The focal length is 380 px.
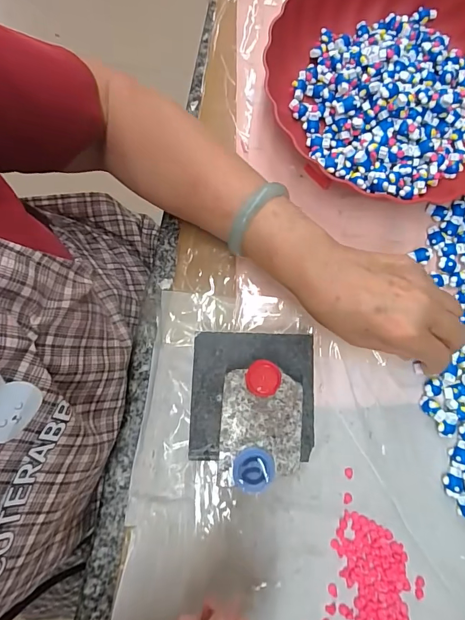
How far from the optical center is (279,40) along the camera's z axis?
0.328m

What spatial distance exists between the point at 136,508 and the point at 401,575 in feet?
0.700

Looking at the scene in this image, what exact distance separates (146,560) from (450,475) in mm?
251

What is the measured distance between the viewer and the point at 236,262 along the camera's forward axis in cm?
34.6

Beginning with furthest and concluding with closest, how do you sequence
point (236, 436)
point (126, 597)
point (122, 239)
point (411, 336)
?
point (122, 239) → point (126, 597) → point (236, 436) → point (411, 336)

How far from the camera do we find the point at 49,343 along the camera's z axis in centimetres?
23.2

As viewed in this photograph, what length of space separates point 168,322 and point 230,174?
5.48 inches

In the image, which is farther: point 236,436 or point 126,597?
point 126,597

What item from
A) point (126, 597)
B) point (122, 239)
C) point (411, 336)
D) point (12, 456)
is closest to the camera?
point (12, 456)

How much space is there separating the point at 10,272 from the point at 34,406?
75 millimetres

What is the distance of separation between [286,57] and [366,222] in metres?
0.175

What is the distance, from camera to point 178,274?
1.143ft

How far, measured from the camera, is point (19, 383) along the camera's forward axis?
21.9 cm

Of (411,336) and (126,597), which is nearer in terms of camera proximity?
(411,336)

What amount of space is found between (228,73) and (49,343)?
0.311 m

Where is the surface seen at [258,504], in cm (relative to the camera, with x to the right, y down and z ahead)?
(2.4, 15.2, 32.4)

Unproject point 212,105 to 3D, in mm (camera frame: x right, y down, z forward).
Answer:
(-18, -207, 366)

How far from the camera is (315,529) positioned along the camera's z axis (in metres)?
0.319

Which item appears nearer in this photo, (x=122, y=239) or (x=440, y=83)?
(x=440, y=83)

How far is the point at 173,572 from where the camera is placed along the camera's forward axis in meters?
0.325

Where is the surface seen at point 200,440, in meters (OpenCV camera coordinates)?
(-0.023, 0.098, 0.314)

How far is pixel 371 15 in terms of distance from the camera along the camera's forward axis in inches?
14.07

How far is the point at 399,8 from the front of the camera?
354mm
